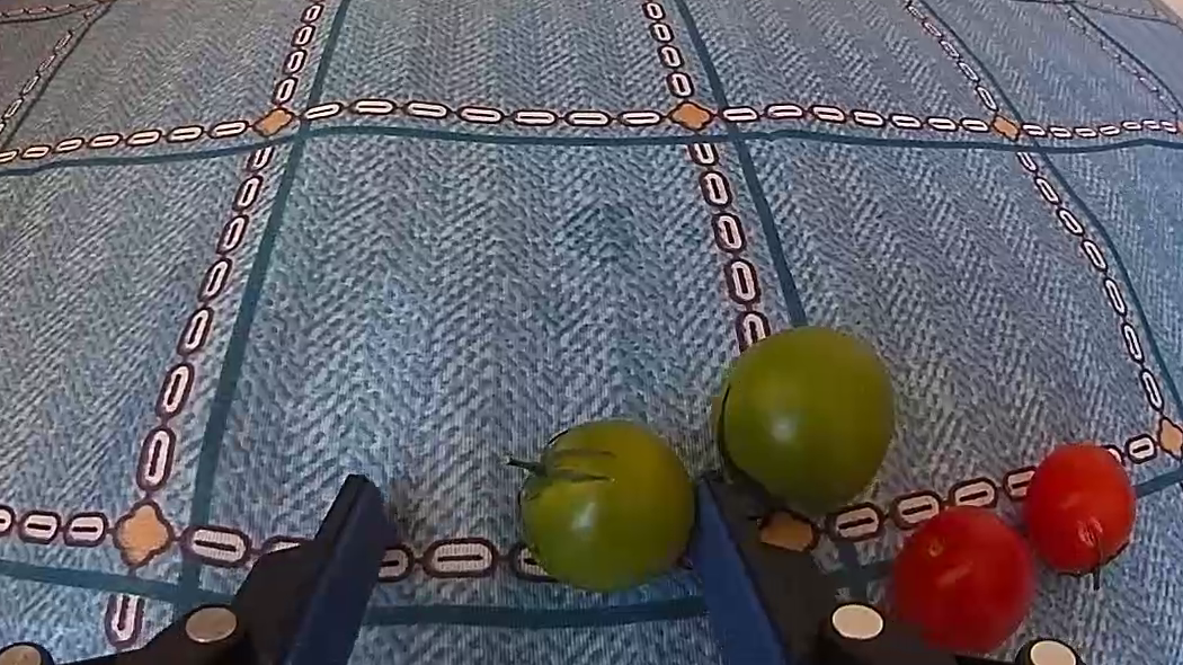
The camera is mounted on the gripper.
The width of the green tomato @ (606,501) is 28 millimeters.
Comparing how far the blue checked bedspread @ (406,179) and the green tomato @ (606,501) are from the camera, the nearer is the green tomato.
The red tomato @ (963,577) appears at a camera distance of 96 millimeters.
